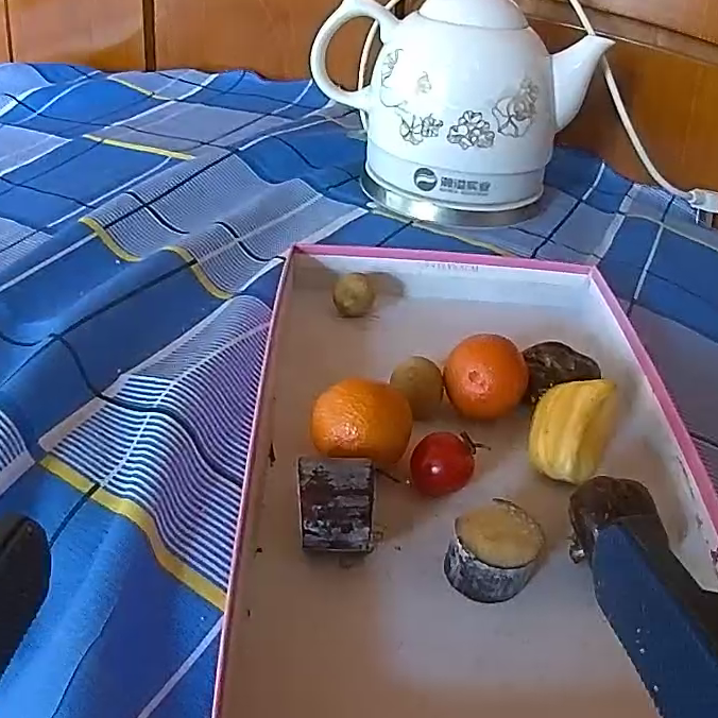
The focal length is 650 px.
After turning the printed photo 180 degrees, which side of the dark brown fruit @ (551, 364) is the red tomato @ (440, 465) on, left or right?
Right
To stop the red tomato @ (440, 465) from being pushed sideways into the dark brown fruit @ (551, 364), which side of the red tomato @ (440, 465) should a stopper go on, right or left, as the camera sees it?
Right
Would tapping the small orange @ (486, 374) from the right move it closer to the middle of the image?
Yes
